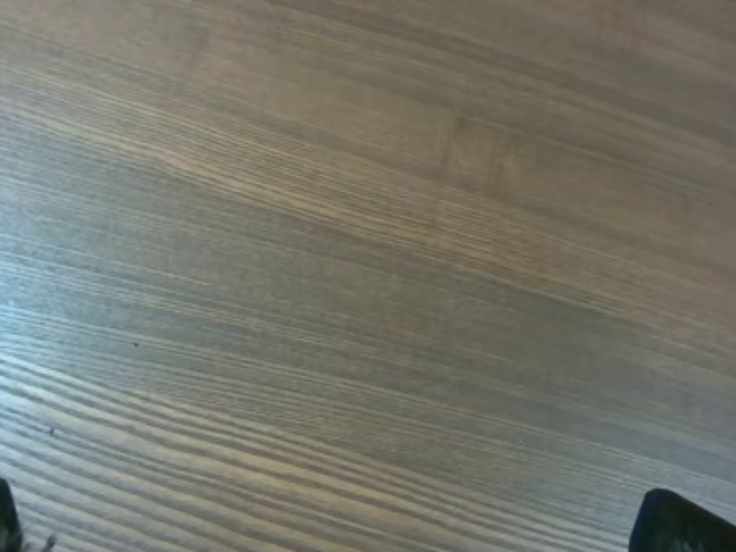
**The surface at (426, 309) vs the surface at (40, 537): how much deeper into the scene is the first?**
83mm.

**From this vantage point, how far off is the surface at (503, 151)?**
416mm.

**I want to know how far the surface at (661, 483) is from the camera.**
372mm.

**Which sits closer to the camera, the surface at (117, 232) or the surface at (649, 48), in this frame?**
The surface at (117, 232).

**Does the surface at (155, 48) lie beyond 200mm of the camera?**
Yep.

